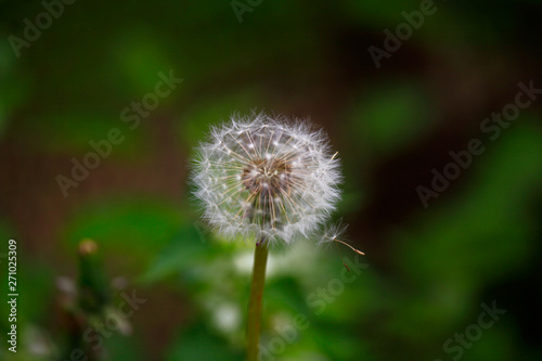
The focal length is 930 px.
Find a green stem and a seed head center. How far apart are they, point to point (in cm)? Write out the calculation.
Green stem: at (256, 299), depth ≈ 24.9 cm
Seed head center: at (267, 177), depth ≈ 25.9 cm
Gap in the image plane ≈ 3.3 cm
Depth gap = 25.9 − 24.9 = 1.0 cm
Total distance = √(gap in the image plane² + depth gap²) = √(3.3² + 1.0²) = 3.4 cm
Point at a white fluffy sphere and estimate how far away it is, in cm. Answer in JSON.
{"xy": [266, 178], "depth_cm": 25.9}
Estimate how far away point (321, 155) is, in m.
0.28
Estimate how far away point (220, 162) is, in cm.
28.9
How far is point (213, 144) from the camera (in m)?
0.30
